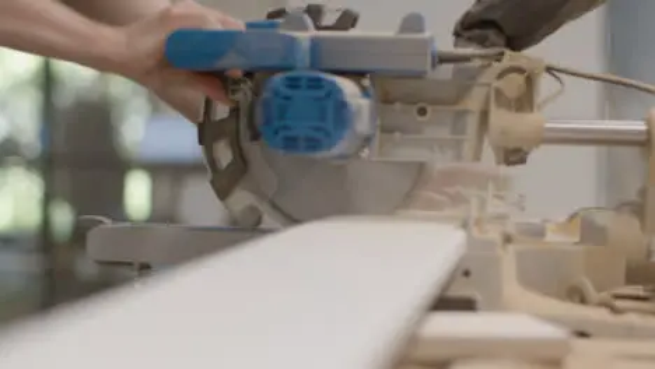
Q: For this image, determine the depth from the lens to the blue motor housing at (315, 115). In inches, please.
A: 73.2
